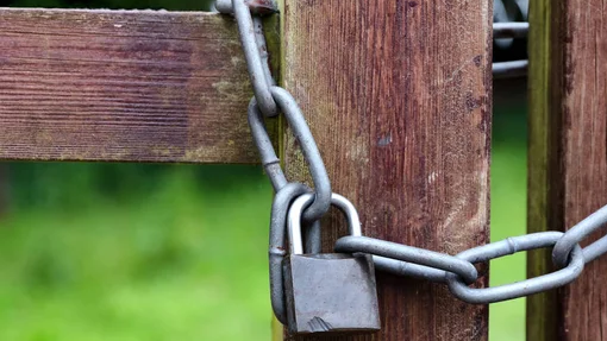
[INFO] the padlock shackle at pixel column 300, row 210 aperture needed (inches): 1.2
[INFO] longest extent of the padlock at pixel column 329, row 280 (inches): 2.5
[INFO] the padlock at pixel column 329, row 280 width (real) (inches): 1.6
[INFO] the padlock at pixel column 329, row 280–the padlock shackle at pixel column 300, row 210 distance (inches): 1.4
